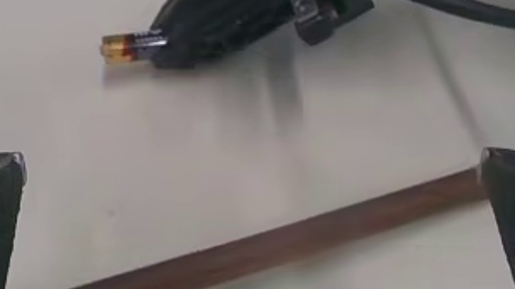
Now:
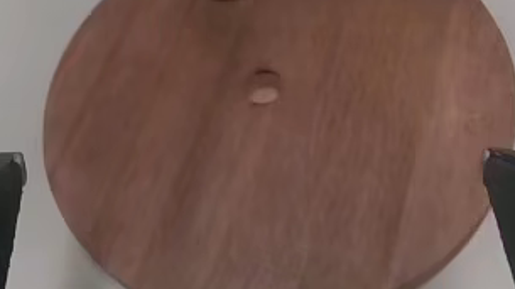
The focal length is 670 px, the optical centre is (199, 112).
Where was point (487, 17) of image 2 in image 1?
out of view
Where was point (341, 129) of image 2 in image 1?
out of view
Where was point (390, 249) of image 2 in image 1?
out of view
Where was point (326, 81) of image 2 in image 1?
out of view
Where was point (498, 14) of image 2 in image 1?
out of view
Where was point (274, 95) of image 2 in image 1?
out of view
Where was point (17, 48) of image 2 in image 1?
out of view
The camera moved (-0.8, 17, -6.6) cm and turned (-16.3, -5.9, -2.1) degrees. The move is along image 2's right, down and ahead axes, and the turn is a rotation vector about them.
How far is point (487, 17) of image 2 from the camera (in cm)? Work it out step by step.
Match in image 1: out of view, so can't triangulate
Estimated depth ≈ 20.3 cm
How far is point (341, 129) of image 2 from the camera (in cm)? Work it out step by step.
Match in image 1: out of view, so can't triangulate
Estimated depth ≈ 19.3 cm
